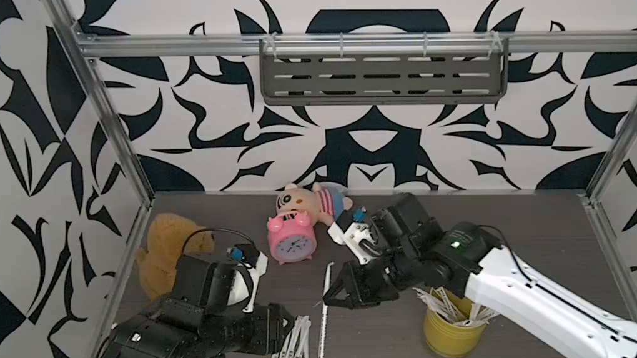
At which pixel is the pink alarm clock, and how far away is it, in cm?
(291, 235), 104.3 cm
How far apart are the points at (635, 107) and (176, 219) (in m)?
1.019
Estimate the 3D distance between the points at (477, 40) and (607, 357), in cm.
71.1
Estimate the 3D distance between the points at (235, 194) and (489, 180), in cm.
67.6
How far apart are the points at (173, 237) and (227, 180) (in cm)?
39.7
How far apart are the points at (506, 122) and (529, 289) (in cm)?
71.9
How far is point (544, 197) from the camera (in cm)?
125.8
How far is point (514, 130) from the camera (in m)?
1.145
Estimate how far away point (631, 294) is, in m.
1.101
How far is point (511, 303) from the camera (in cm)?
52.1
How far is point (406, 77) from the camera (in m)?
0.958
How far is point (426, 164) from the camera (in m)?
1.212
